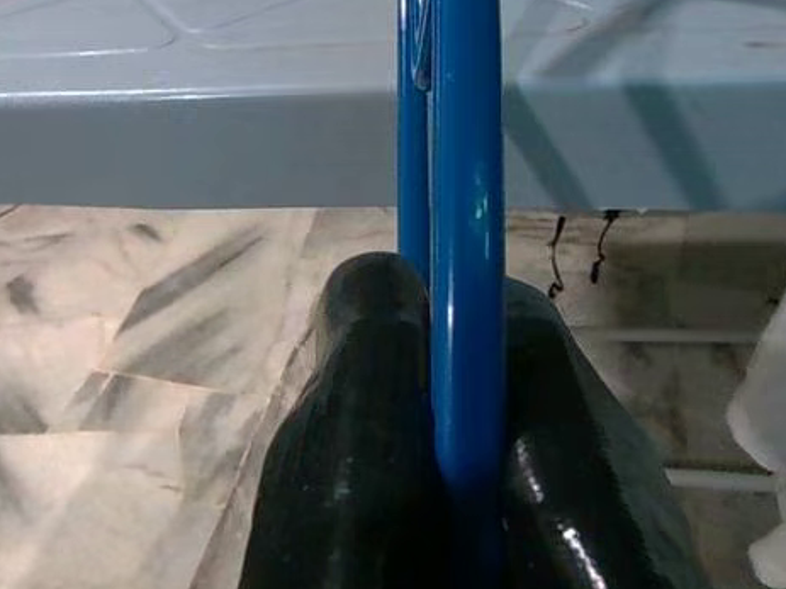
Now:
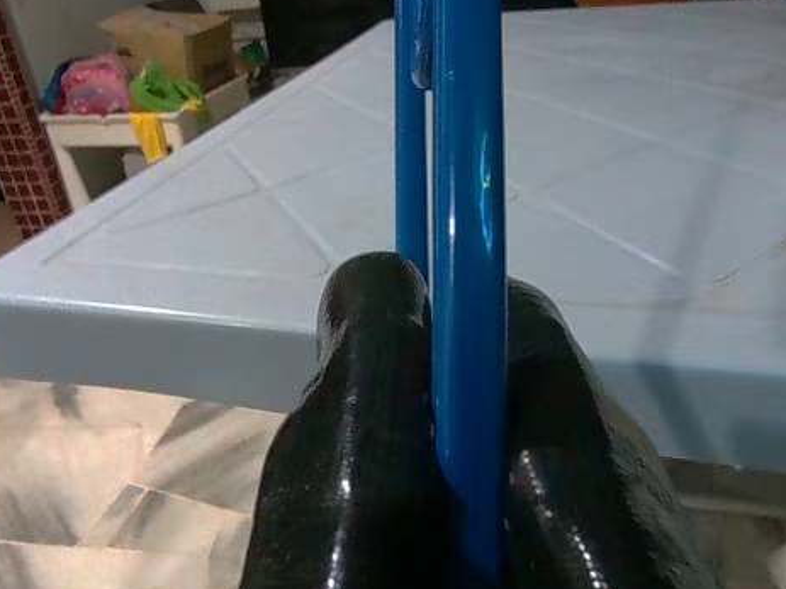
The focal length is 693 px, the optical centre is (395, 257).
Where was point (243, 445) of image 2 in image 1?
[206, 323]
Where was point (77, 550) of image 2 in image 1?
[48, 437]
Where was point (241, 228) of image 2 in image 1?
[86, 16]
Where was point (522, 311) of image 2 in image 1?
on the gripper
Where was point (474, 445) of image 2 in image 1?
on the gripper
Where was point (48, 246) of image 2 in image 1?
out of view
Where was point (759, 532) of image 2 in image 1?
[713, 361]
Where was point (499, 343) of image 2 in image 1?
on the gripper
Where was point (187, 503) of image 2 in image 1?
[154, 383]
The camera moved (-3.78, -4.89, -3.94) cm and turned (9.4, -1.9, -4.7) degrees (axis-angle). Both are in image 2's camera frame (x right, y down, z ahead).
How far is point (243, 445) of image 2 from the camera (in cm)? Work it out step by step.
Match in image 1: (206, 323)
Lens distortion: small
With the camera's turn undone = (206, 323) rotated by (-9.4, 1.9, 4.7) degrees = (216, 424)
Shift in x = 216 - 243 = -27 px
Pixels from centre = 216 - 395 = -179 px
Depth = (focal length * move right - pixels from centre * move ahead) / shift = (693 * (-3.78) - (-179) * (-3.94)) / (-27) = (-2619.54 - 705.26) / (-27) = -3324.8 / (-27) = 123.1 cm
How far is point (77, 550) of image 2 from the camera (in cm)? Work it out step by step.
Match in image 1: (48, 437)
Lens distortion: small
With the camera's turn undone = (48, 437) rotated by (-9.4, 1.9, 4.7) degrees = (40, 530)
Shift in x = 40 - 77 = -37 px
Pixels from centre = 40 - 395 = -355 px
Depth = (focal length * move right - pixels from centre * move ahead) / shift = (693 * (-3.78) - (-355) * (-3.94)) / (-37) = (-2619.54 - 1398.7) / (-37) = -4018.24 / (-37) = 108.6 cm
